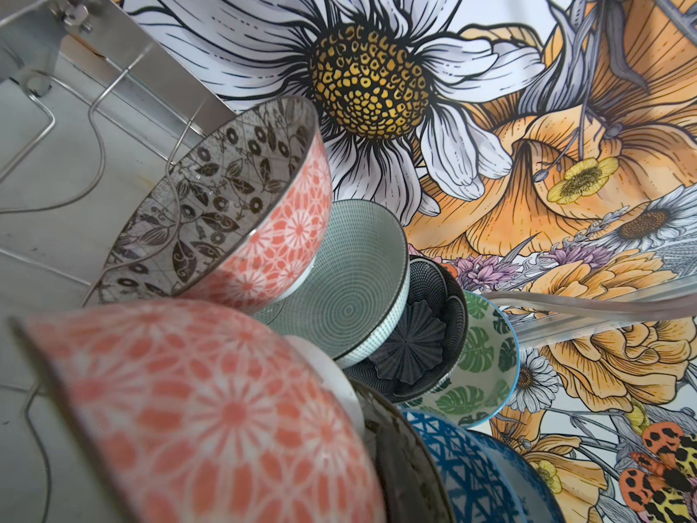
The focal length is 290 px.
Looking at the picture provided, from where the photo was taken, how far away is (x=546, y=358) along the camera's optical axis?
57.9cm

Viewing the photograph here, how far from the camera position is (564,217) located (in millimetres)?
366

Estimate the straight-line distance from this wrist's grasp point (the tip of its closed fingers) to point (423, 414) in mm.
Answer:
101

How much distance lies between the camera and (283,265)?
0.358 ft

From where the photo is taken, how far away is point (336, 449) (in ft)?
0.197

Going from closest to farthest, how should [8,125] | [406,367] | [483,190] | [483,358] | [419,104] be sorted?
1. [8,125]
2. [406,367]
3. [419,104]
4. [483,358]
5. [483,190]

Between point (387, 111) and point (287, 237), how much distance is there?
20.5cm

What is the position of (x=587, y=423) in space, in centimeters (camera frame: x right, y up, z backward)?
(42.3, -26.7, -49.3)

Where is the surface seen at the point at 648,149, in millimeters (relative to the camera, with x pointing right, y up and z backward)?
(302, 105, -294)

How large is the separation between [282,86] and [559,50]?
0.218m

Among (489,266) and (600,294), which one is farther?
(600,294)

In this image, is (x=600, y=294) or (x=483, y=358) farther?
(x=600, y=294)

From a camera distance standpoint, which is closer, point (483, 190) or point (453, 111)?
point (453, 111)

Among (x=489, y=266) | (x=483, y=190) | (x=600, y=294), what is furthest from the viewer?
(x=600, y=294)

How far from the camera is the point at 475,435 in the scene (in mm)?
215

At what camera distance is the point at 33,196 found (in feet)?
0.512

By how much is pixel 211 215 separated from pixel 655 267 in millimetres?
629

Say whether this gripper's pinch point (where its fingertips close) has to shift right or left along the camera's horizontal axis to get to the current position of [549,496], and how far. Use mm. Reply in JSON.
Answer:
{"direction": "right", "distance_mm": 129}

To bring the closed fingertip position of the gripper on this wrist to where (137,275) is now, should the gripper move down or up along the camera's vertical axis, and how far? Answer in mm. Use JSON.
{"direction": "up", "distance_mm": 49}

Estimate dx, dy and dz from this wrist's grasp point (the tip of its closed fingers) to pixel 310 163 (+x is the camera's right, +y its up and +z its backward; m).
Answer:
(-0.014, 0.088, -0.015)

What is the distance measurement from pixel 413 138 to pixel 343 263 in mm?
152

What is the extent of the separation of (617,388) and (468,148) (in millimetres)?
507

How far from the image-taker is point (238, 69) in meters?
0.241

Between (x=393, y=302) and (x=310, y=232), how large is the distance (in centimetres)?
5.6

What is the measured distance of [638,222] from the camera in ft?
1.223

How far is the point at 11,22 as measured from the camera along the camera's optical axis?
4.90 inches

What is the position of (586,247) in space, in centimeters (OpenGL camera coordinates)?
(33.9, 1.8, -41.1)
